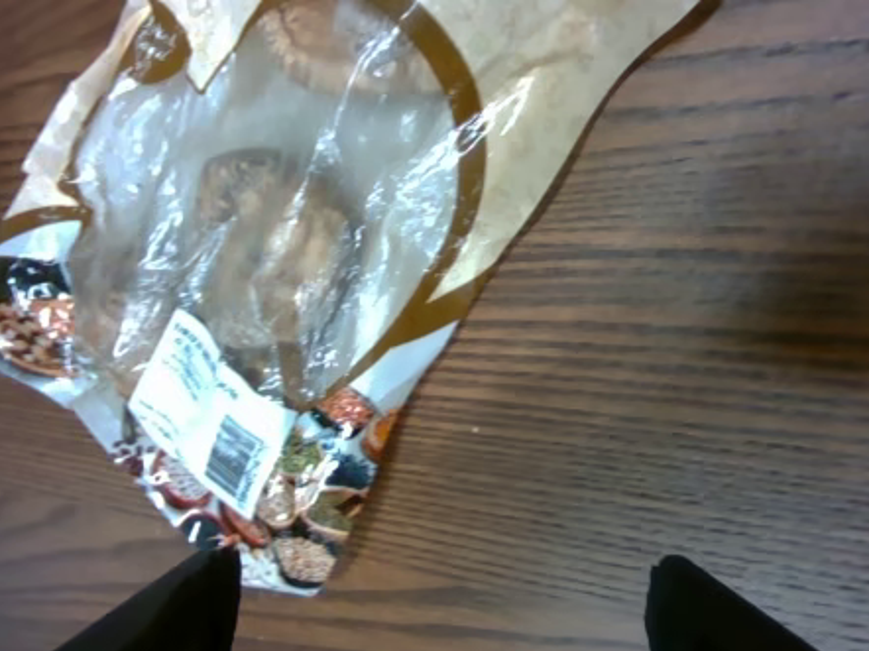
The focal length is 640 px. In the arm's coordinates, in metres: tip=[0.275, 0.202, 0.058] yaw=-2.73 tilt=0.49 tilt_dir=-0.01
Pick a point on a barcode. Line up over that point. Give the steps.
Barcode: pixel (240, 449)
Where the gripper would land: (569, 437)
Error right in the picture: about -0.080 m
Error up in the picture: about -0.008 m
Picture right, in the arm's axes = (cos(yaw), sin(yaw)) = (cos(-2.73), sin(-2.73)) = (-0.916, -0.400)
Picture up, in the arm's axes = (-sin(yaw), cos(yaw)) = (0.400, -0.916)
Move = error right * picture right + error up * picture up = -0.080 * (-0.916, -0.400) + (-0.008) * (0.400, -0.916) = (0.070, 0.039) m
New position = tip + move = (0.275, 0.202) + (0.070, 0.039) = (0.345, 0.241) m
Distance to move = sqrt(0.070^2 + 0.039^2) = 0.080 m
Lined up already (within 0.02 m)? 0.080 >= 0.02, so no
